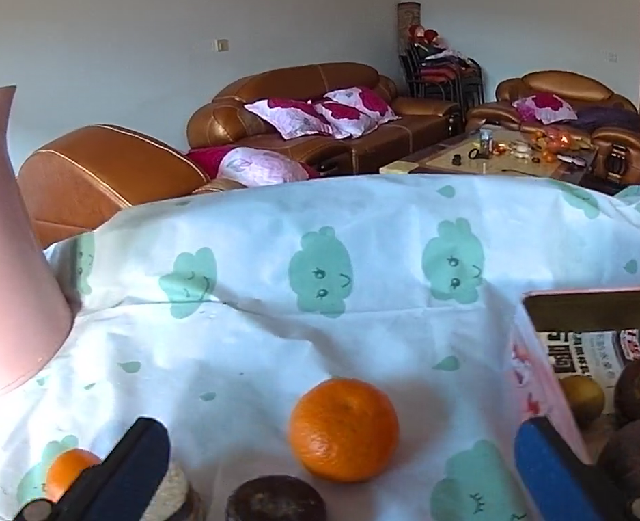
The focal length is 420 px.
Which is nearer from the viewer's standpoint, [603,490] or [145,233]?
[603,490]

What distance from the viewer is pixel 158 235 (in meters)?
0.307

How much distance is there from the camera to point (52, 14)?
159.4cm

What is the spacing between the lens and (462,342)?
0.226 meters

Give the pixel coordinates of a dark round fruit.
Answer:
(276,517)

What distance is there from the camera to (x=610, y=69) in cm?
303.7

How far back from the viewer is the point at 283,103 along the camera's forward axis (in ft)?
7.736

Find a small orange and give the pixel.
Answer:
[70, 472]

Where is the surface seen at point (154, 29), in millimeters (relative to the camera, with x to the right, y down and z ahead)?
(-1010, -1418, 2120)

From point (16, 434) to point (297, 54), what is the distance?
3.383 meters

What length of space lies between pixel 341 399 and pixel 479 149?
1.915 meters

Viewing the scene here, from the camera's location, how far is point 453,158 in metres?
1.731

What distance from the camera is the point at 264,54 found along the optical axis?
2.829 m

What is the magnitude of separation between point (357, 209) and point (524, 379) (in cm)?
16.8

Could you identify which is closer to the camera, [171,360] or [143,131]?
[171,360]

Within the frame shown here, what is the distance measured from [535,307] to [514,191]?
11.8 centimetres

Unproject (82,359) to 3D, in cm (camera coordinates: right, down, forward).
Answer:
(-16.3, 6.4, 24.7)

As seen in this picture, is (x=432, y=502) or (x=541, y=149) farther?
(x=541, y=149)

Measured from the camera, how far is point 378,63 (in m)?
3.896
